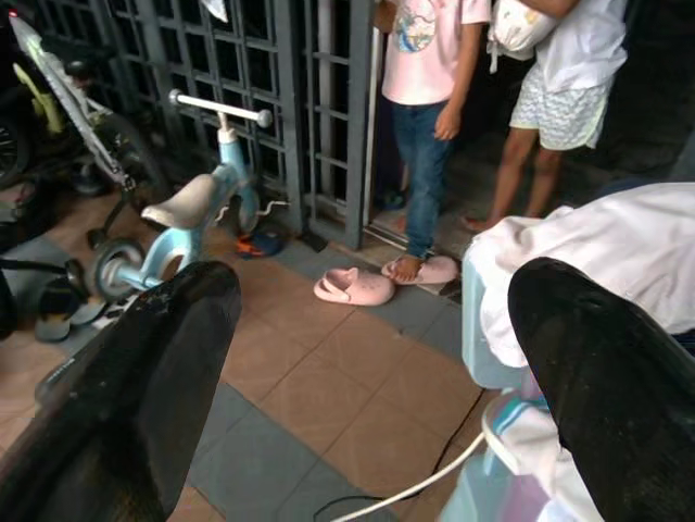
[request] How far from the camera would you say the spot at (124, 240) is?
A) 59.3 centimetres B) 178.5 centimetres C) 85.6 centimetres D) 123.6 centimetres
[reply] D) 123.6 centimetres
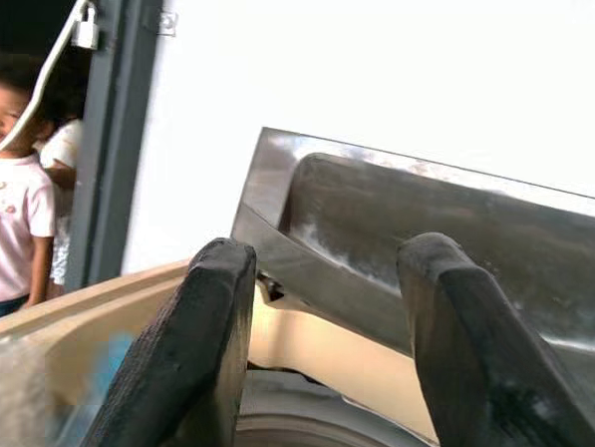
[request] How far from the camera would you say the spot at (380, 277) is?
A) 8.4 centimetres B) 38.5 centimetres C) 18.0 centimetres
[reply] B) 38.5 centimetres
